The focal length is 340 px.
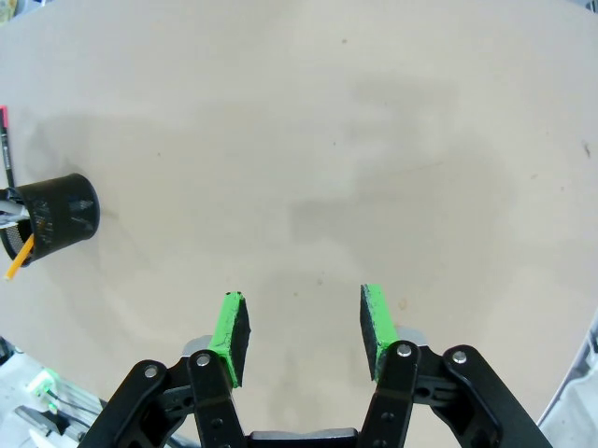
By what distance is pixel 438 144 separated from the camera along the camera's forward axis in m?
0.251

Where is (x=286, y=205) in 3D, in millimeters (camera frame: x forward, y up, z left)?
(289, 21, 11)

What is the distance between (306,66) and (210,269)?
0.206 metres

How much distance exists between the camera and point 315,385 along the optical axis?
334mm

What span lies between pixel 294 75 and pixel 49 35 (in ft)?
1.102

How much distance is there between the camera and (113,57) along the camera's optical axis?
0.934 ft

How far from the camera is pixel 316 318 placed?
1.023 ft

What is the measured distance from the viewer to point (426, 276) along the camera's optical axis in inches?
11.04

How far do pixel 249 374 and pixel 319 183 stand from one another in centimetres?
22.1

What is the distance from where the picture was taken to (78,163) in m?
0.326

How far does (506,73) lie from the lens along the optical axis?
0.222m

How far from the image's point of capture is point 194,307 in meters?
0.338

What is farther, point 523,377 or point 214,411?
point 523,377

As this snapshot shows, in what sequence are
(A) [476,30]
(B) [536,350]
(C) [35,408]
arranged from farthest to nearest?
(C) [35,408] → (B) [536,350] → (A) [476,30]

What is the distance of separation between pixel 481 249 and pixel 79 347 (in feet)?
1.737

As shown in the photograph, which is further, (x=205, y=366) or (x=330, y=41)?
(x=330, y=41)

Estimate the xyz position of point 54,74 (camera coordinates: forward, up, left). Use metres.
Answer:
(0.304, 0.190, 0.298)

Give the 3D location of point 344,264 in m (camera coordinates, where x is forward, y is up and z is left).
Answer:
(0.292, -0.030, -0.039)

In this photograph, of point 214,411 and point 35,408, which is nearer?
point 214,411

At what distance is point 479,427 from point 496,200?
225 mm

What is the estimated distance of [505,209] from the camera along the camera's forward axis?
9.90 inches

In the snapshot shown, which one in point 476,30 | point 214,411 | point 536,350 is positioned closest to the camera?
point 214,411

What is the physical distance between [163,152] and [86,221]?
0.123 metres
